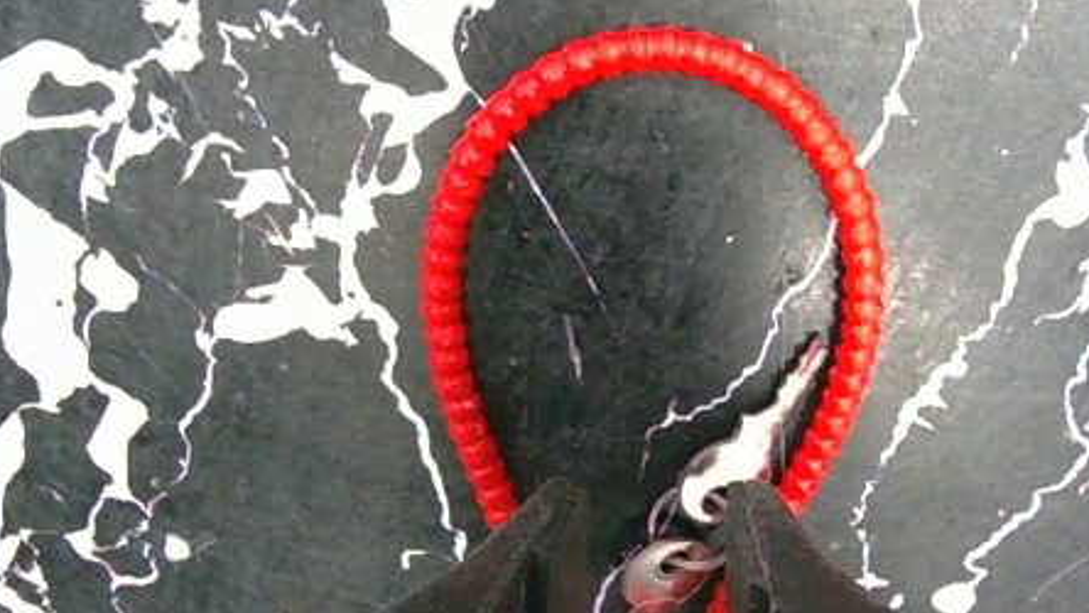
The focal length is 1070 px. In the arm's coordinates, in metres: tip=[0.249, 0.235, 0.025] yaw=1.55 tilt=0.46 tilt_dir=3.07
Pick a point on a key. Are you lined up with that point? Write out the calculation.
Key: pixel (670, 567)
Going straight down, the gripper lands at: (650, 461)
Error right in the image: about 0.003 m
Error up in the image: about -0.017 m
Image right, in the arm's axes = (cos(yaw), sin(yaw)) = (cos(1.55), sin(1.55)) = (0.021, 1.000)
Image up, in the arm's axes = (-sin(yaw), cos(yaw)) = (-1.000, 0.021)
Move = error right * image right + error up * image up = 0.003 * (0.021, 1.000) + (-0.017) * (-1.000, 0.021) = (0.017, 0.003) m
New position = tip + move = (0.249, 0.235) + (0.017, 0.003) = (0.266, 0.238) m
Distance to move = sqrt(0.017^2 + 0.003^2) = 0.017 m
Lined up (within 0.02 m)? 0.017 < 0.02, so yes
